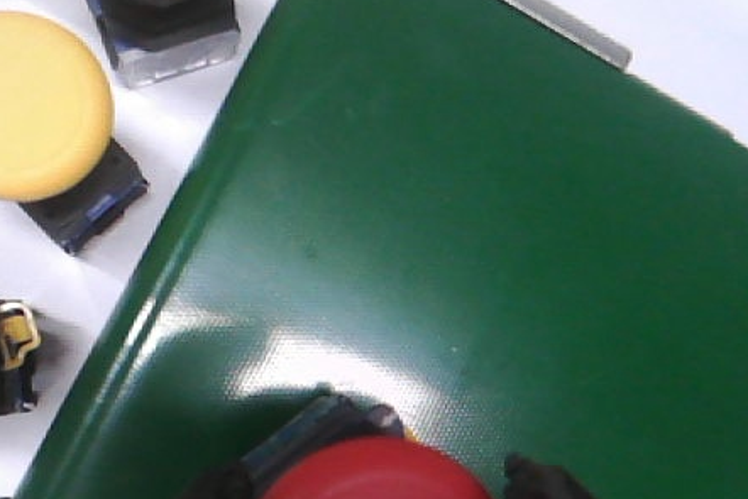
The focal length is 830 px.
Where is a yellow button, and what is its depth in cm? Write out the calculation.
Location: (9, 92)
Endpoints: (11, 12), (11, 198)
Apparent size = 198 - 12 = 186 px
Physical size ≈ 3.7 cm
Distance from the camera = focal length * physical size / apparent size = 830 * 3.7 / 186 = 16.5 cm
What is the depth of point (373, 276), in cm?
18.5
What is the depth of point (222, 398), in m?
0.177
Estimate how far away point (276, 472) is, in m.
0.146
